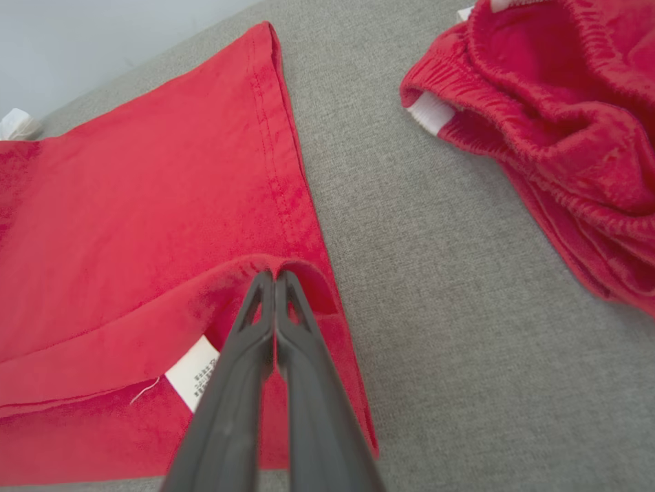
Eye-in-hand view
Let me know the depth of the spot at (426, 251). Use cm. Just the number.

14.4

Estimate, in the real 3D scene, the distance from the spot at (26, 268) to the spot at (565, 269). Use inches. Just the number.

11.3

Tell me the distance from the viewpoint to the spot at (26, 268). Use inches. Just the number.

7.6

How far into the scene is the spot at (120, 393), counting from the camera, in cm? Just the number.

14.6

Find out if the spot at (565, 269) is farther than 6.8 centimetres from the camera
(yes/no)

Yes.

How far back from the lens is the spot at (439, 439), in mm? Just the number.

123

